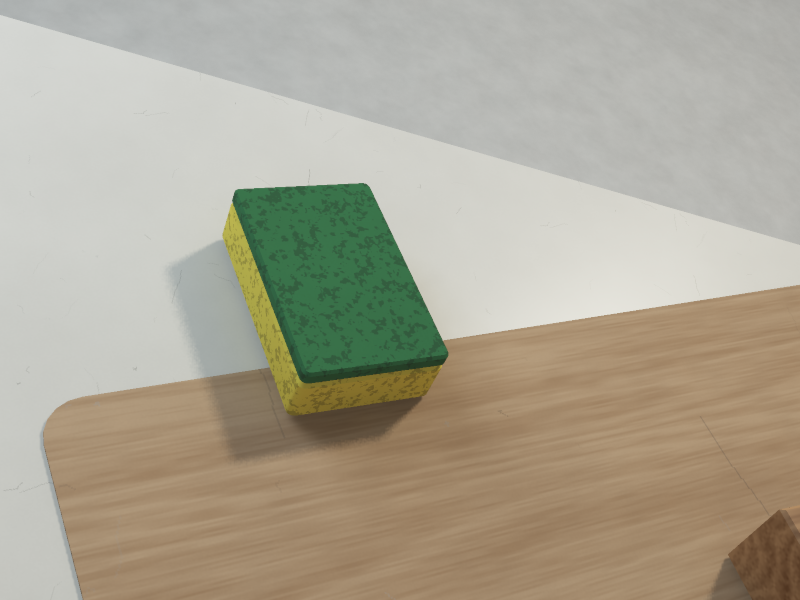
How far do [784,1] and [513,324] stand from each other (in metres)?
2.128

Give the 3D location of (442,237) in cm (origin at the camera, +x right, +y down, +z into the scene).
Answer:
(1.8, -2.7, 46.5)

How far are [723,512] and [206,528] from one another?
0.199 m

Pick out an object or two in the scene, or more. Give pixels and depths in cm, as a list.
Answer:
- sponge (331, 297): 38.5 cm

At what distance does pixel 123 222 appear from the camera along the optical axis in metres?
0.414

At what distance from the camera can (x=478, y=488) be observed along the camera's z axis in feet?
1.263

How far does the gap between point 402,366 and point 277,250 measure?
0.063 m

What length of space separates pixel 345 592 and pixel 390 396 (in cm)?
7.7

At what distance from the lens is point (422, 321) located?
0.391m

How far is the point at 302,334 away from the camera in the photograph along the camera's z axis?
0.370 meters

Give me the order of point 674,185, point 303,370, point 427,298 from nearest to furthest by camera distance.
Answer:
point 303,370 < point 427,298 < point 674,185

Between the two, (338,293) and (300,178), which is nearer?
(338,293)

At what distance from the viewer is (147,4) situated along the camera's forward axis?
5.334 feet

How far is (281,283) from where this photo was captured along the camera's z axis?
38.2cm

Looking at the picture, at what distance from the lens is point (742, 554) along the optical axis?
0.393m

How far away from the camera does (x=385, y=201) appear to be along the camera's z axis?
0.468m

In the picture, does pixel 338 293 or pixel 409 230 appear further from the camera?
pixel 409 230

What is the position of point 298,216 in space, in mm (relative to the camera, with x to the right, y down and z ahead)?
(-38, -31, 406)
